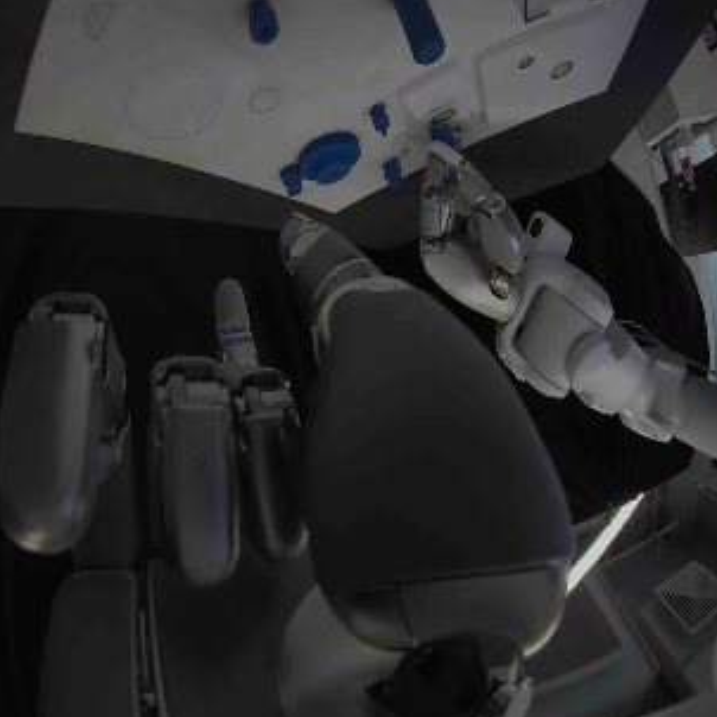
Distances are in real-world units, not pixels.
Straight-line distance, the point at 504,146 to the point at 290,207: 0.31 metres.
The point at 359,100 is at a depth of 0.22 metres.
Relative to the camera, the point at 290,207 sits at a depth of 0.39 metres.
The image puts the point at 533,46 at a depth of 0.18 metres.
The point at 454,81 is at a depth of 0.21 metres.
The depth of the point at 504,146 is 0.39 metres.
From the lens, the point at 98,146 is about 0.15 metres away.
